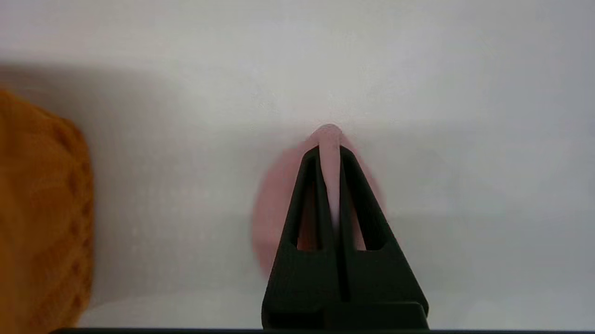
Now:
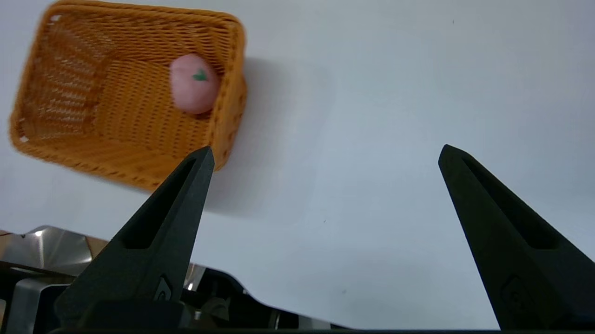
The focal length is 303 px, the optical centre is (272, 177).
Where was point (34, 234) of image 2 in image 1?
out of view
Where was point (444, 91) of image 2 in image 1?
[513, 70]
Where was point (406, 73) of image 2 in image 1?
[466, 41]
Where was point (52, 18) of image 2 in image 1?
out of view
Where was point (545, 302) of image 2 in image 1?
on the gripper
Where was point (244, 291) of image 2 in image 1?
out of view
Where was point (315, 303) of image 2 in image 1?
out of view
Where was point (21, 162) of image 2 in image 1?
out of view
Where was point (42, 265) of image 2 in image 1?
out of view
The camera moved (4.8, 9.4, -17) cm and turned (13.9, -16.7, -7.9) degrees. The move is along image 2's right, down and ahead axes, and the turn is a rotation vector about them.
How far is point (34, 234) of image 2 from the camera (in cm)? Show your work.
Match in image 1: out of view, so can't triangulate
Estimated depth ≈ 37.8 cm
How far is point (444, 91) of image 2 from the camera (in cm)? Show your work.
Match in image 1: (513, 70)
Lens distortion: too large to triangulate
Estimated depth ≈ 33.3 cm
